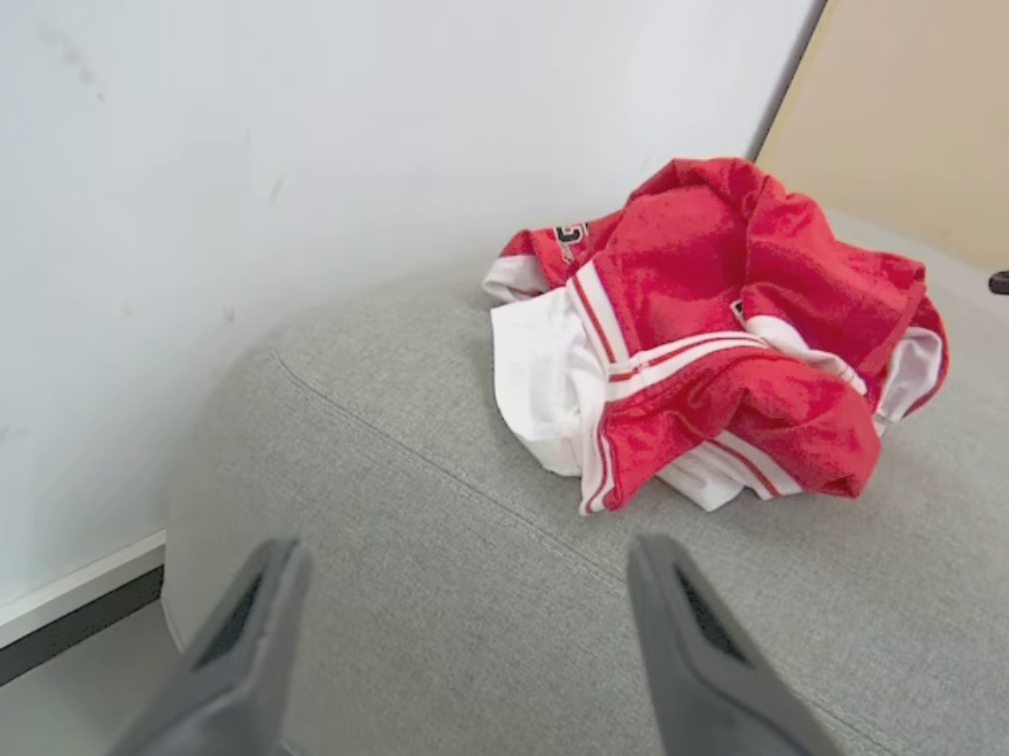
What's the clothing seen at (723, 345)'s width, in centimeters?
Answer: Approx. 23.9 centimeters
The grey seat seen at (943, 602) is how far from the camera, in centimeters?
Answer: Approx. 35.8 centimeters
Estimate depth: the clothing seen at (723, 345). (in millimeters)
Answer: Approx. 352 millimeters
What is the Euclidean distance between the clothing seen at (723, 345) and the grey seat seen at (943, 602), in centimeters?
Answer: Approx. 15.9 centimeters
